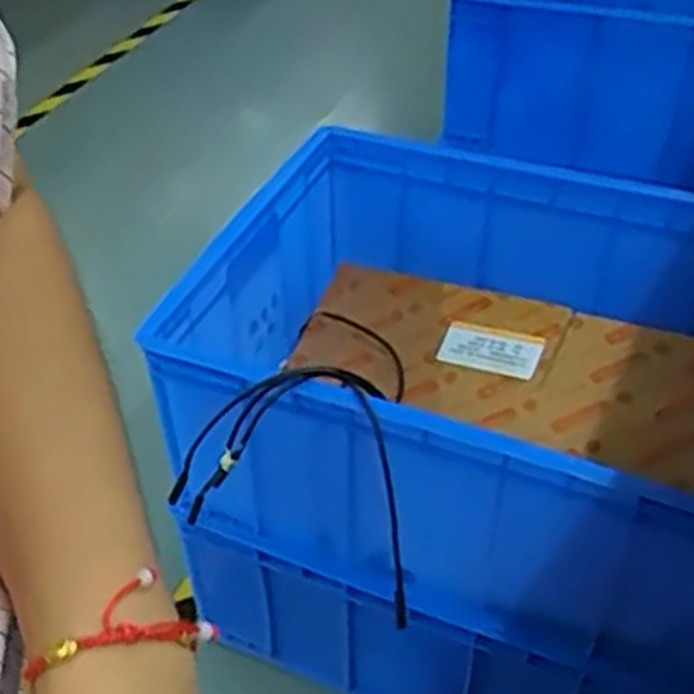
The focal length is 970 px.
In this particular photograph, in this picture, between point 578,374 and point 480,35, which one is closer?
point 578,374

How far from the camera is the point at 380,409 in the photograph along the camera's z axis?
75.2 centimetres

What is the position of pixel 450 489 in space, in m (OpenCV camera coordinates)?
(0.083, 0.118, 0.802)

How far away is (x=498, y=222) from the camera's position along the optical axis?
1056 mm

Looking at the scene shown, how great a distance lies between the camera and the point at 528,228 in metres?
1.044

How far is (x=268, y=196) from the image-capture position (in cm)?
96.0

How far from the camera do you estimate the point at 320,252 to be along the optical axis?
1.116 m

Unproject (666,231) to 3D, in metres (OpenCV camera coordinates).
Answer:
(0.307, -0.110, 1.003)

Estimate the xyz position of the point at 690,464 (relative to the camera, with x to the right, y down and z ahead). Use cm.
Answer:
(29.7, 10.5, 88.6)

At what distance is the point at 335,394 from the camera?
76.5 centimetres

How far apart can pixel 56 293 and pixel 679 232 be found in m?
0.760

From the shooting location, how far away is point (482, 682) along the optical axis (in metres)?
1.007

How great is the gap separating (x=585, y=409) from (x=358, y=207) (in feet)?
1.138

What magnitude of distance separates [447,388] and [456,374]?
17 mm

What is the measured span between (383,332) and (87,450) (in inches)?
28.18

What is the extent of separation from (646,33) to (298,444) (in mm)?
778

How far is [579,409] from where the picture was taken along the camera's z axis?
0.951 metres

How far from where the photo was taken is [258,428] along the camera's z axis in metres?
0.826

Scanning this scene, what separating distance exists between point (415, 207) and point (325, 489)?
37.9cm

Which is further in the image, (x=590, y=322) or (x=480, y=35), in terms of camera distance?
(x=480, y=35)
